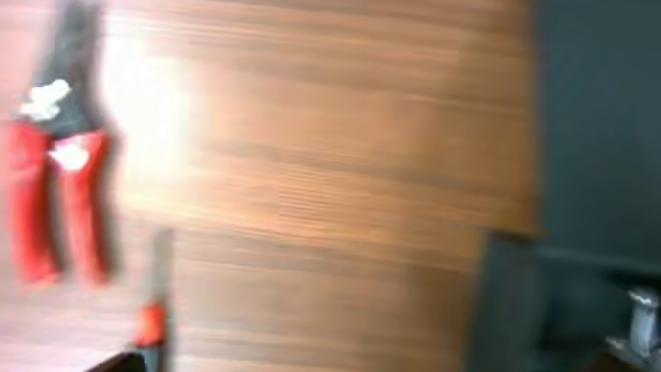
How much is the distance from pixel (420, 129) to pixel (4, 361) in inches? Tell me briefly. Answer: I get 12.1 in.
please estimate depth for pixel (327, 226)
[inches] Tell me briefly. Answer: Approximately 11.5 in.
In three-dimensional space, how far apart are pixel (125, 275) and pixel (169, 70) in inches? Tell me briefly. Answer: It comes to 5.2 in.
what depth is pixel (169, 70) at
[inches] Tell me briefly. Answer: 11.4 in, roughly.
